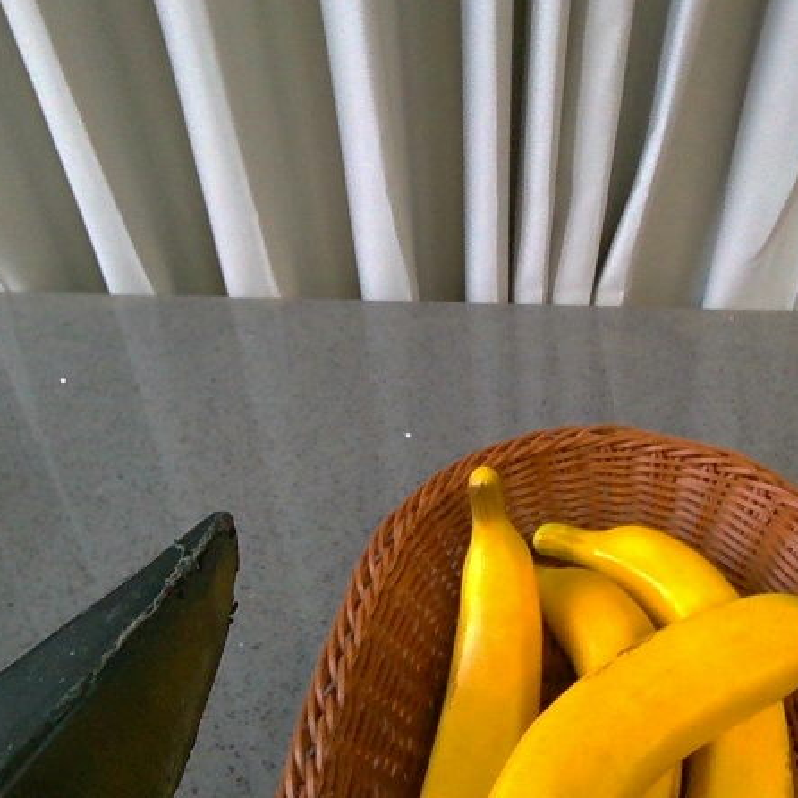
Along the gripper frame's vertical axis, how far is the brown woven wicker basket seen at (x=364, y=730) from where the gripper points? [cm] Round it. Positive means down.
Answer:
18
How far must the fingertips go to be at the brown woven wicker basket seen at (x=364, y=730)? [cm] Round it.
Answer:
21
